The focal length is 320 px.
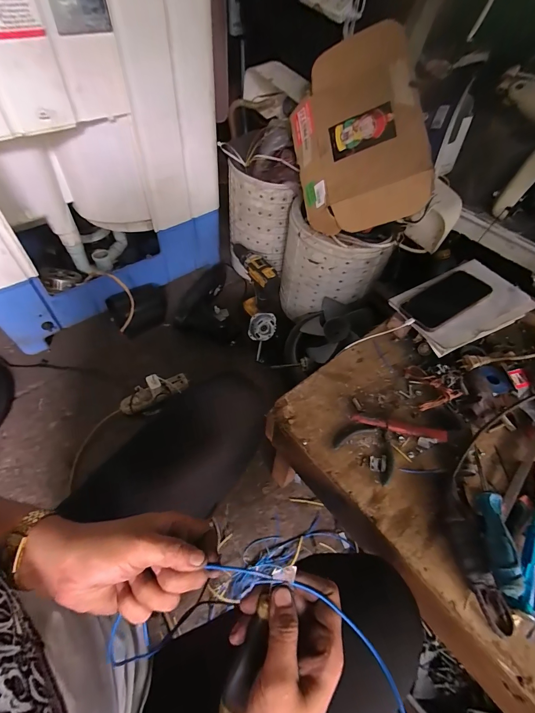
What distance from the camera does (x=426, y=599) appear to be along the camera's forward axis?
0.415 meters

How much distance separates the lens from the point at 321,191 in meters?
0.700

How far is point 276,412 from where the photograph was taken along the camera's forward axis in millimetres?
514

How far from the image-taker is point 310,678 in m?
0.219

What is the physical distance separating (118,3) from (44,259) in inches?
28.45

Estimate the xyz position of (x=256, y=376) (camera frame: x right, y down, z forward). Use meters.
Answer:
(-0.031, 0.056, 0.915)

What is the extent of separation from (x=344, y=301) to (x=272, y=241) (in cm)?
30.1

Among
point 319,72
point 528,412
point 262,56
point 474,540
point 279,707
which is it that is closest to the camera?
point 279,707

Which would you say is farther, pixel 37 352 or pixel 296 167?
pixel 37 352

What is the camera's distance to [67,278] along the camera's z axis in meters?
0.899

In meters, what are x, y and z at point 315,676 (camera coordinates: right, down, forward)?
(0.032, 0.218, 0.219)

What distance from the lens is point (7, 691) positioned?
7.02 inches

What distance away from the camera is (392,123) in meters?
0.634

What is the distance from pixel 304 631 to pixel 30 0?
87.3 centimetres

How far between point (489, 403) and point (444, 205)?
0.452 meters

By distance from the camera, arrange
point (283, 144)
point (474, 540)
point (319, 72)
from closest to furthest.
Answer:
1. point (474, 540)
2. point (319, 72)
3. point (283, 144)

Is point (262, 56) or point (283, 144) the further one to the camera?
point (262, 56)

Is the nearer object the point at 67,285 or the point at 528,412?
the point at 528,412

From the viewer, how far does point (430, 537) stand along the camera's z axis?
41.4cm

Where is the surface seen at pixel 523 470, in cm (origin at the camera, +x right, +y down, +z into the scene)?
(36.8, 16.4, 46.3)

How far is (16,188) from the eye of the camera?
0.727 metres

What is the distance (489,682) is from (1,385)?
1.141 m

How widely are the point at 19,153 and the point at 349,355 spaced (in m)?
0.790
